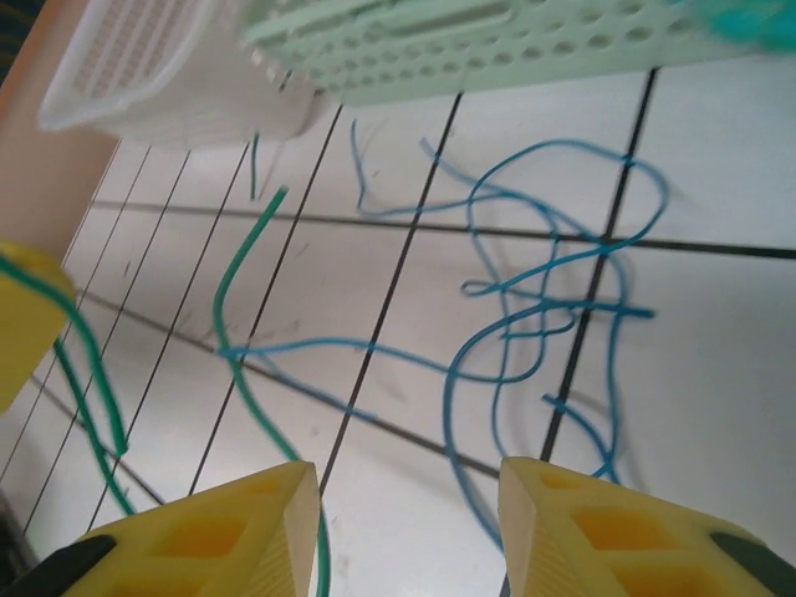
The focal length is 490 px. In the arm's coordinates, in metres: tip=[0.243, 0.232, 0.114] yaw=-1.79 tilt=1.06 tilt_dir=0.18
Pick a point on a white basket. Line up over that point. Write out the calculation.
White basket: at (162, 74)
Going straight down, the gripper lands at: (581, 512)
Offset right in the image ≈ -0.144 m
Offset up in the image ≈ 0.212 m
Image right, in the arm's axes = (cos(yaw), sin(yaw)) = (cos(-1.79), sin(-1.79)) = (-0.217, -0.976)
Image up, in the arm's axes = (-sin(yaw), cos(yaw)) = (0.976, -0.217)
Move = offset right × image right + offset up × image up = -0.144 × (-0.217, -0.976) + 0.212 × (0.976, -0.217) = (0.238, 0.095) m
Goal = tip + move = (0.243, 0.232) + (0.238, 0.095) = (0.481, 0.327) m
Length of the move = √(0.238² + 0.095²) = 0.256 m
Lined up to begin with (within 0.02 m)? 0.256 ≥ 0.02, so no
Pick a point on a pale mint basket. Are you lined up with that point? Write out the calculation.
Pale mint basket: at (368, 50)
Going straight down, the gripper lands at: (581, 512)
Offset right in the image ≈ -0.050 m
Offset up in the image ≈ 0.217 m
Image right, in the arm's axes = (cos(yaw), sin(yaw)) = (cos(-1.79), sin(-1.79)) = (-0.217, -0.976)
Image up, in the arm's axes = (-sin(yaw), cos(yaw)) = (0.976, -0.217)
Move = offset right × image right + offset up × image up = -0.050 × (-0.217, -0.976) + 0.217 × (0.976, -0.217) = (0.223, 0.002) m
Goal = tip + move = (0.243, 0.232) + (0.223, 0.002) = (0.466, 0.234) m
Length of the move = √(0.223² + 0.002²) = 0.223 m
Lined up (within 0.02 m)? 0.223 ≥ 0.02, so no
